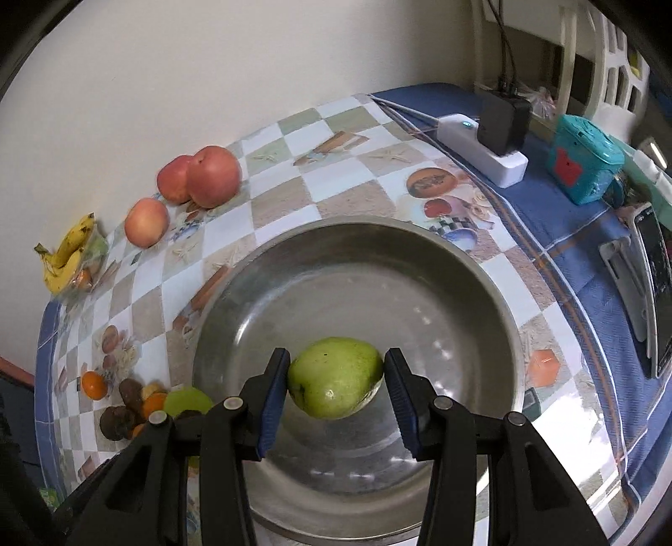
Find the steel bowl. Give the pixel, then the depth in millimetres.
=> (483, 294), 149 mm
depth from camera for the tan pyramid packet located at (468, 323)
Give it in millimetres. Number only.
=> not in frame
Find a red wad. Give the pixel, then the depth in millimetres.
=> red wad not found
